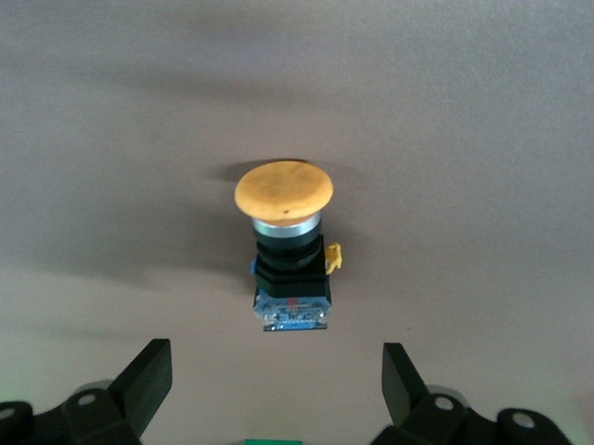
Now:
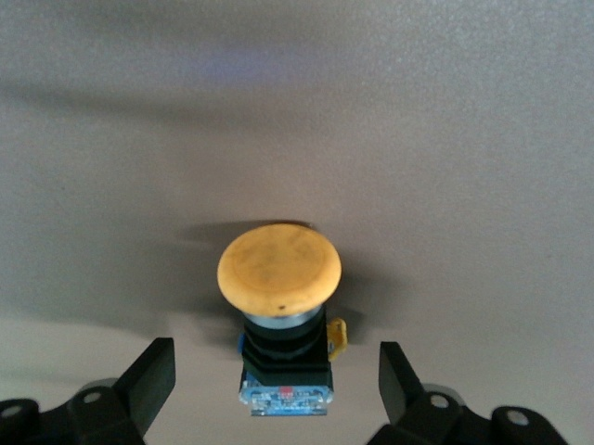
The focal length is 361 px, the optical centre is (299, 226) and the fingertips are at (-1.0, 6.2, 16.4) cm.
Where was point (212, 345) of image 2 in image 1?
[220, 288]
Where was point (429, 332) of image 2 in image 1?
[413, 260]
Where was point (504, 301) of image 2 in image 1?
[475, 230]
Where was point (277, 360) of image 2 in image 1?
[284, 272]
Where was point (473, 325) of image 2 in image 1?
[451, 254]
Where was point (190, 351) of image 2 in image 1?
[199, 301]
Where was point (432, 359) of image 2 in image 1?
[417, 287]
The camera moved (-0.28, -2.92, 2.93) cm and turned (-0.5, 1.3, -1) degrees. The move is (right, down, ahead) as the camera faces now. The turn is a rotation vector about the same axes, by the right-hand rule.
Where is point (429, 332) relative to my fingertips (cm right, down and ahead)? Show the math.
In image 1: (413, 260)
Lens distortion: small
With the camera's turn undone = (413, 260) rotated by (0.5, -1.3, 1) degrees = (403, 259)
Parallax in y = 259 − 332 = -73 px
Pixels from centre = 259 − 226 = 33 px
Depth = (focal length × move down − pixels from centre × move ahead) / parallax = (361 × (-2.92) − 33 × 2.93) / (-73) = (-1054.12 − 96.69) / (-73) = -1150.81 / (-73) = 15.8 cm
Right of the camera = (x − centre x) × depth / focal length = (429 − 299) × 15.8 / 361 = 5.7 cm
Down from the camera = (y − centre y) × depth / focal length = (332 − 226) × 15.8 / 361 = 4.6 cm
Offset = (right, down, depth) − fingertips = (5.7, 4.6, 15.8) − (-1.0, 6.2, 16.4) = (6.7, -1.6, -0.6) cm
Would closing now pinch that exact spot? no
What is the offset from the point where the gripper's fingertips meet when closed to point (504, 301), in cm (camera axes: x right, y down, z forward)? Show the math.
In image 1: (475, 230)
Lens distortion: small
With the camera's turn undone = (475, 230) rotated by (0.5, -1.3, 1) degrees = (465, 230)
Parallax in y = 230 − 301 = -71 px
Pixels from centre = 230 − 226 = 4 px
Depth = (focal length × move down − pixels from centre × move ahead) / parallax = (361 × (-2.92) − 4 × 2.93) / (-71) = (-1054.12 − 11.72) / (-71) = -1065.84 / (-71) = 15.0 cm
Right of the camera = (x − centre x) × depth / focal length = (504 − 299) × 15.0 / 361 = 8.5 cm
Down from the camera = (y − centre y) × depth / focal length = (301 − 226) × 15.0 / 361 = 3.1 cm
Offset = (right, down, depth) − fingertips = (8.5, 3.1, 15.0) − (-1.0, 6.2, 16.4) = (9.5, -3.1, -1.4) cm
Would closing now pinch that exact spot? no
